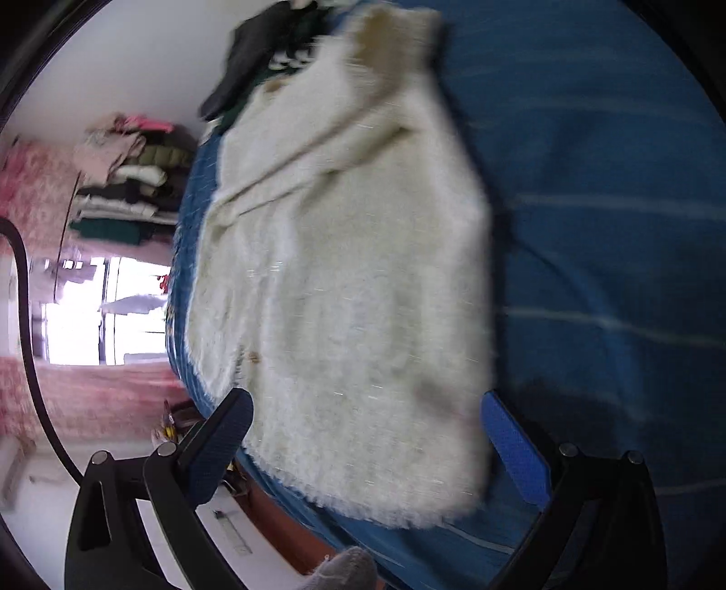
Which one is farther, camera-wise: pixel column 146, row 379 or pixel column 492, row 409? Reply in plain English.
=> Pixel column 146, row 379 is more distant.
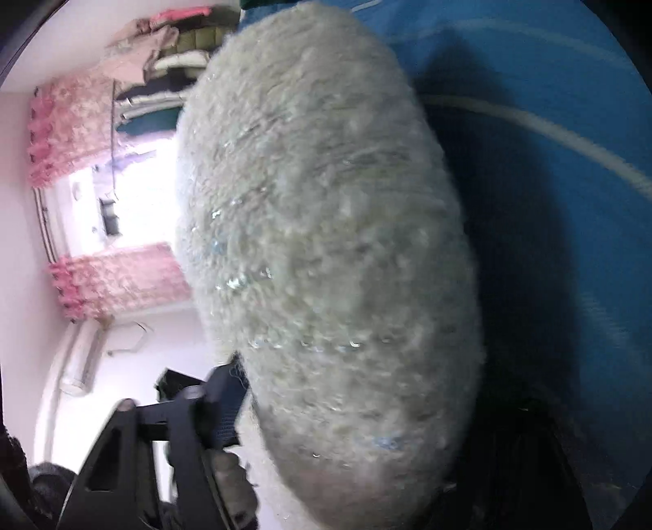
Which one is farther, camera-wise: pixel column 115, row 219 or pixel column 153, row 133? Reply in plain English.
=> Pixel column 115, row 219 is more distant.
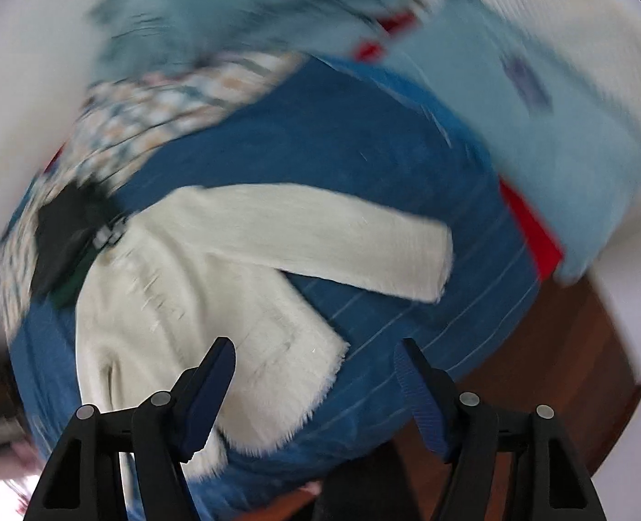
Which one is farther, camera-wise: pixel column 320, row 327 or pixel column 210, row 261? Reply in plain English.
=> Pixel column 210, row 261 is more distant.
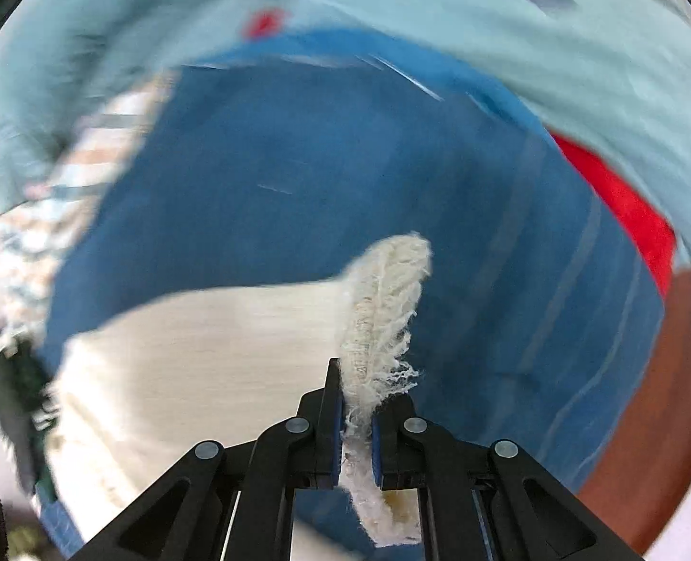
Which one is farther, camera-wise: pixel column 208, row 132 or pixel column 363, row 475? Reply in plain English.
=> Pixel column 208, row 132 is more distant.
